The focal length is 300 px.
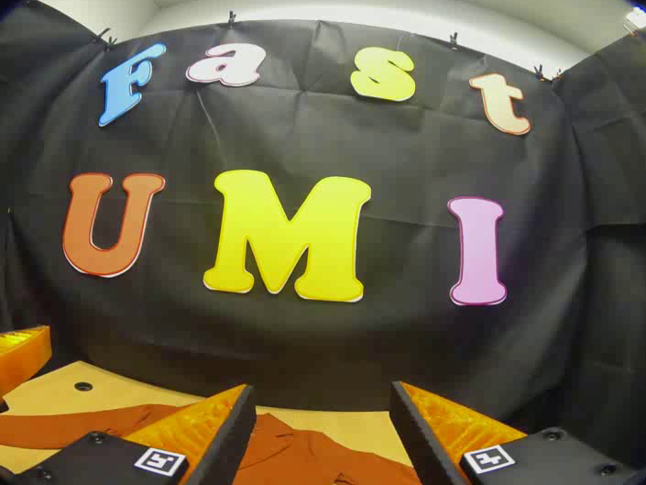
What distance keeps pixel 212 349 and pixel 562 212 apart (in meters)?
1.100

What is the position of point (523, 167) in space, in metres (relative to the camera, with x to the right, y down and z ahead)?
(0.616, -0.273, 0.729)

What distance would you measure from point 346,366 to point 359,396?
11.7 centimetres

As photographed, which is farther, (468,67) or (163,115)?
(468,67)

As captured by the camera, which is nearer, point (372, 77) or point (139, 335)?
point (139, 335)

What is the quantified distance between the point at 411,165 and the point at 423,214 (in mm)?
151

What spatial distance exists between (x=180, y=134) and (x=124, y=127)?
20.8 centimetres

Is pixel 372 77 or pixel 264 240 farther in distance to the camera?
pixel 372 77

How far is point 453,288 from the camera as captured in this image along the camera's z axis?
2.160ft

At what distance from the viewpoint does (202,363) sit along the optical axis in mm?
614

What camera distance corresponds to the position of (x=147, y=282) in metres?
0.598

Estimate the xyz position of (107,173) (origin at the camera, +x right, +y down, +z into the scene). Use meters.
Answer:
(-0.585, -0.222, 0.626)

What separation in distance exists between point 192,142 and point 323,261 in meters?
0.478

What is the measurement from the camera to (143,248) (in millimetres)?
611

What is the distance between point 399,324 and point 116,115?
3.366 feet

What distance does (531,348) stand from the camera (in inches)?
25.17

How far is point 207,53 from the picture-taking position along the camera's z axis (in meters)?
0.713

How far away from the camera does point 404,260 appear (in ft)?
2.171

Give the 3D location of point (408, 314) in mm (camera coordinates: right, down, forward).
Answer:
(196, 187, 637)

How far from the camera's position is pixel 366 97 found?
2.430 feet

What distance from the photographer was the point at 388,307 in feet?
2.091
